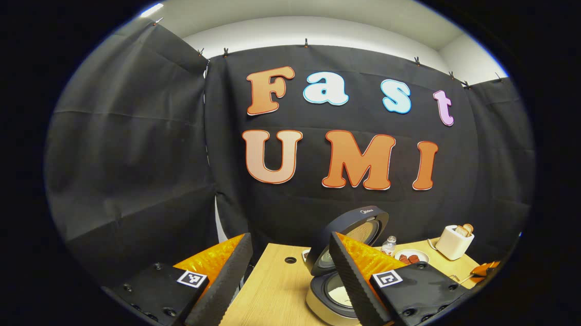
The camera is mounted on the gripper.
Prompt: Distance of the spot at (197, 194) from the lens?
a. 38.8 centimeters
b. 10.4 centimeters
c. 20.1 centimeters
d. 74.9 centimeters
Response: d

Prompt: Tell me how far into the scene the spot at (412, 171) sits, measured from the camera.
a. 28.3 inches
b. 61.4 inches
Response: a

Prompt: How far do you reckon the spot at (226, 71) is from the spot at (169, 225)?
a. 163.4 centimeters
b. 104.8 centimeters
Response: b

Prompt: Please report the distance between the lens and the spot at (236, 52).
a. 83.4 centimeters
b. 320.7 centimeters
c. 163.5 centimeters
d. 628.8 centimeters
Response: a

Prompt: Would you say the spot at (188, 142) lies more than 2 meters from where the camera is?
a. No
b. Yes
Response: a

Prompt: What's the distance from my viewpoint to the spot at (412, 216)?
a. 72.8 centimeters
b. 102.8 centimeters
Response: a

